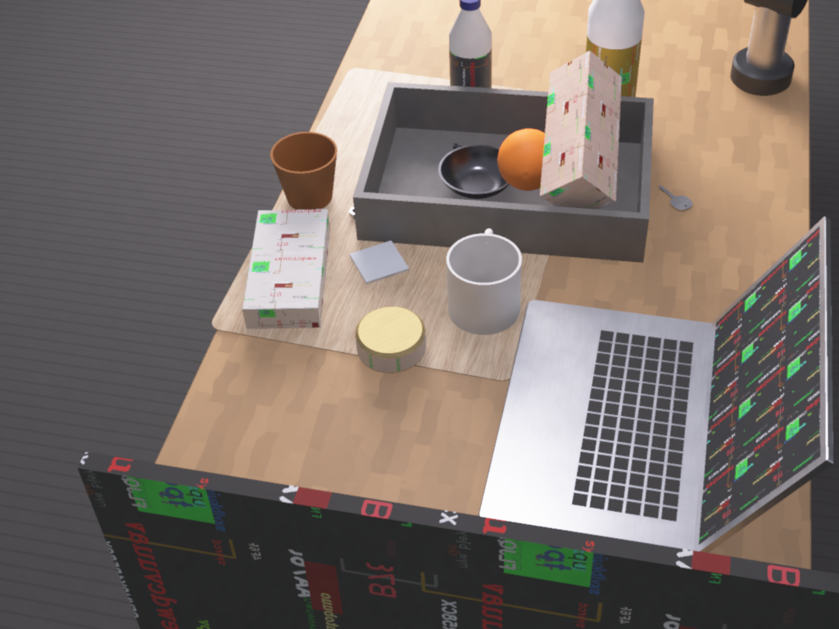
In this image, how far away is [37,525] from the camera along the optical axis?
204.9 centimetres

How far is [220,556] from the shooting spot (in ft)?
4.155

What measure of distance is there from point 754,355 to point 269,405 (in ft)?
1.826

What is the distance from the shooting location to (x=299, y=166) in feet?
5.555

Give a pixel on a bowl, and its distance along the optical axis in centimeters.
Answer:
(473, 171), 170.8 centimeters

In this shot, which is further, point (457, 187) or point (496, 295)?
point (457, 187)

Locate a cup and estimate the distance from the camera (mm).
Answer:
[303, 159], 1689 mm

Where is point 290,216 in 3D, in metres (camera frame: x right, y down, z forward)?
(-0.172, -0.130, 1.610)

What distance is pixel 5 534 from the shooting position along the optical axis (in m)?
2.039

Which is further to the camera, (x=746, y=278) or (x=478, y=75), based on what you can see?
(x=478, y=75)

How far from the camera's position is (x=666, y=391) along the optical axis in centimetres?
140.2

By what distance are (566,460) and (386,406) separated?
0.736ft

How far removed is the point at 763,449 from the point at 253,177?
1.693m

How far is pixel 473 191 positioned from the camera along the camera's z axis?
1678 mm

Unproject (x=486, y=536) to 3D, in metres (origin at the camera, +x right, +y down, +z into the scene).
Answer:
(0.062, 0.208, 1.134)

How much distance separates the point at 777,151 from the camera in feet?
5.668

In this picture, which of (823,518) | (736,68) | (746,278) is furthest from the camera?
(823,518)

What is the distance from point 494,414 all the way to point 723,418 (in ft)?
0.850

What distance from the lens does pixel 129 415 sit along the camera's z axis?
2.212 m
